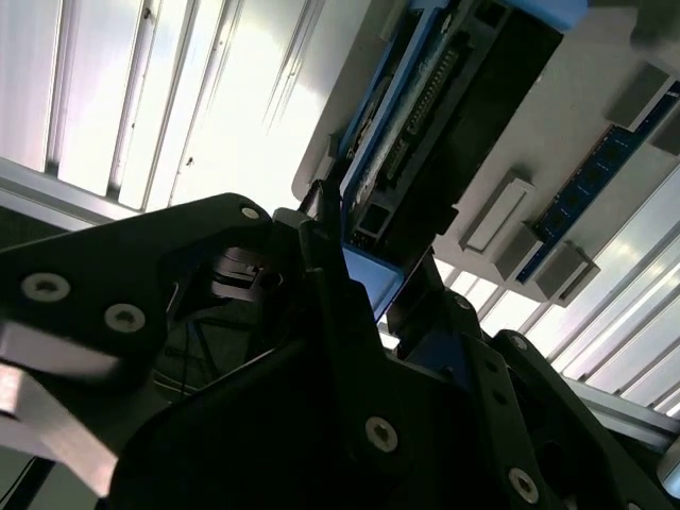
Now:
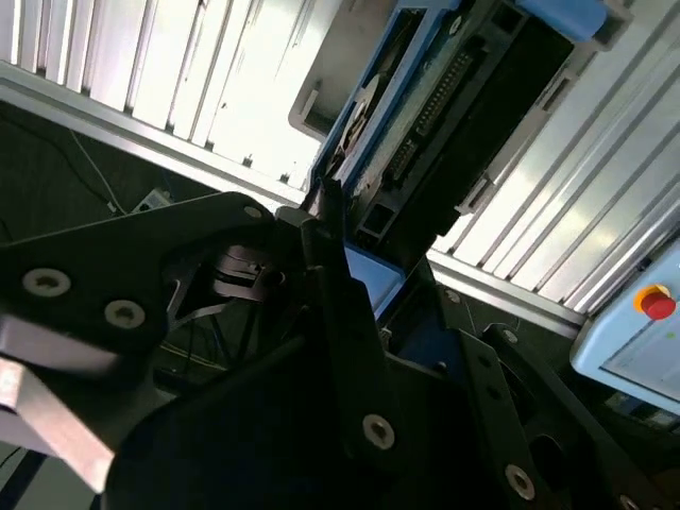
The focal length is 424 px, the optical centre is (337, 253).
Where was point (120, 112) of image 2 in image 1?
[40, 172]
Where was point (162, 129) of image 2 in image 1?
[102, 194]
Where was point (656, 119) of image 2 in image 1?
out of view
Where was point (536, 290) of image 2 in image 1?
[617, 392]
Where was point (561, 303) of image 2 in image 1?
[650, 406]
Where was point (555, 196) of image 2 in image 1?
[659, 279]
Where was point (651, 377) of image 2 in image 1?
out of view
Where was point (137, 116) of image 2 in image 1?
[65, 177]
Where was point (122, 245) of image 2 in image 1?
on the gripper
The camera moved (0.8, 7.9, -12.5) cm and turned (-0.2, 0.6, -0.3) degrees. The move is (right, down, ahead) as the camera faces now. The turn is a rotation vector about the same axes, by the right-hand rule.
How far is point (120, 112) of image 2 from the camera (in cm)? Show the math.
Same point in image 1: (40, 172)
Lens distortion: small
With the camera's turn undone = (40, 172) rotated by (0.2, -0.6, 0.3) degrees = (34, 168)
Disparity in x = 34 - 120 = -86 px
Pixels from centre = 34 - 337 = -303 px
Depth = (focal length · move right - pixels from centre · move ahead) / disparity = (424 · 0.8 - (-303) · (-12.5)) / (-86) = (339.2 - 3787.5) / (-86) = -3448.3 / (-86) = 40.1 cm
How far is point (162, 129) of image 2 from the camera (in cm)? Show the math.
Same point in image 1: (102, 194)
Lens distortion: small
With the camera's turn undone = (102, 194) rotated by (0.2, -0.6, 0.3) degrees = (96, 191)
Disparity in x = 96 - 162 = -66 px
Pixels from centre = 96 - 337 = -241 px
Depth = (focal length · move right - pixels from centre · move ahead) / disparity = (424 · 0.8 - (-241) · (-12.5)) / (-66) = (339.2 - 3012.5) / (-66) = -2673.3 / (-66) = 40.5 cm
